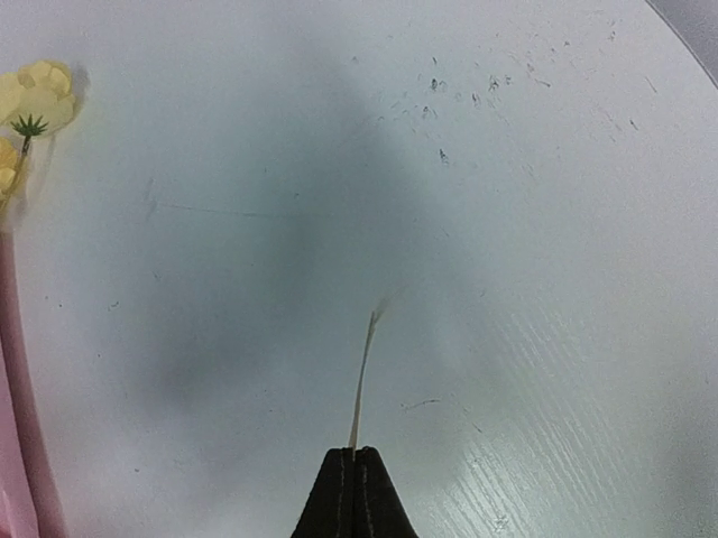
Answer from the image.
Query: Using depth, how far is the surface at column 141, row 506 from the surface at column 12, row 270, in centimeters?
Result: about 15.1 cm
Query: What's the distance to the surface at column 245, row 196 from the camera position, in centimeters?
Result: about 15.2 cm
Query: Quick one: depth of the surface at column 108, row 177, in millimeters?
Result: about 163 mm
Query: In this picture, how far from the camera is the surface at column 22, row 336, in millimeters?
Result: about 161 mm
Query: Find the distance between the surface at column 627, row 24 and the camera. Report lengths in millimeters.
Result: about 140 mm
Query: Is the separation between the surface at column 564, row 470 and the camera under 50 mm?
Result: no
